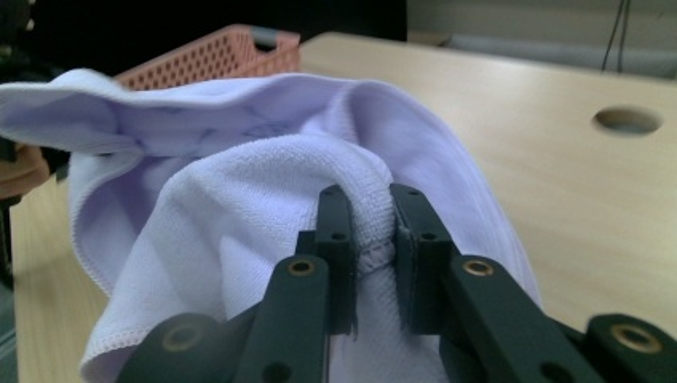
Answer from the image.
The estimated depth of the spot at column 173, row 147 from the camera is 17.5 centimeters.
From the viewpoint of this photo, the spot at column 660, row 102 is 32.7 centimeters away.
Comparing how far the spot at column 422, row 316 and the spot at column 385, row 102 are from the camera, the farther is the spot at column 385, row 102.
The camera is separated from the spot at column 519, row 102 by 37.8 centimeters.
The camera sees the spot at column 337, row 110 at a depth of 15.7 centimeters.
Seen from the camera, the spot at column 580, row 244 lies at a depth of 23.8 centimeters.
Between the spot at column 519, row 102 and the spot at column 337, row 110, the distance is 30.4 centimeters.
The Euclidean distance from the spot at column 173, row 147 to the spot at column 580, row 244 measures 26.6 centimeters.
